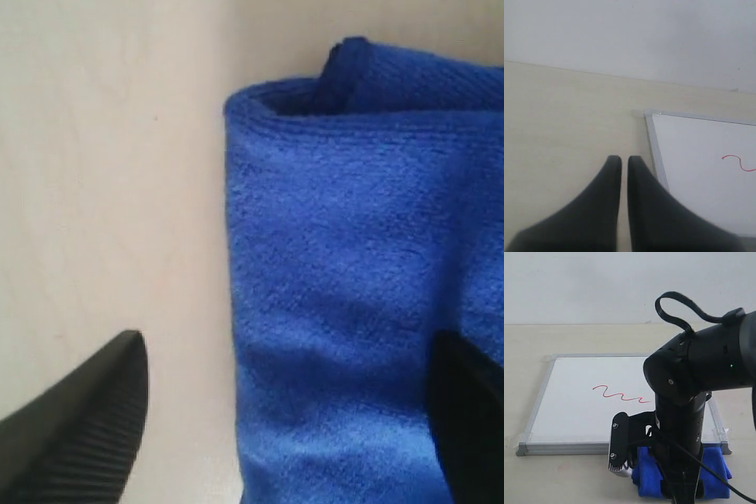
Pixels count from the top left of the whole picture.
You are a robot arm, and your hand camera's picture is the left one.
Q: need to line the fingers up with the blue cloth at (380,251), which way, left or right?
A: Right.
